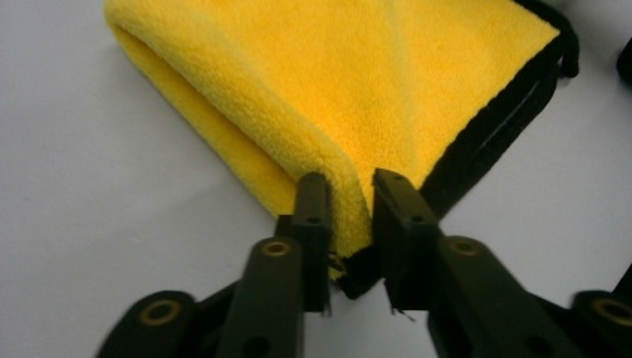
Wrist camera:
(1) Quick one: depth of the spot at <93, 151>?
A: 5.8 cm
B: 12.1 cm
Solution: B: 12.1 cm
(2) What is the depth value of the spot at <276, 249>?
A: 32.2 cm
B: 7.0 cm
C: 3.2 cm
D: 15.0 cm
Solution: B: 7.0 cm
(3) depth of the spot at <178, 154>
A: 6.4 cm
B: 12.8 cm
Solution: B: 12.8 cm
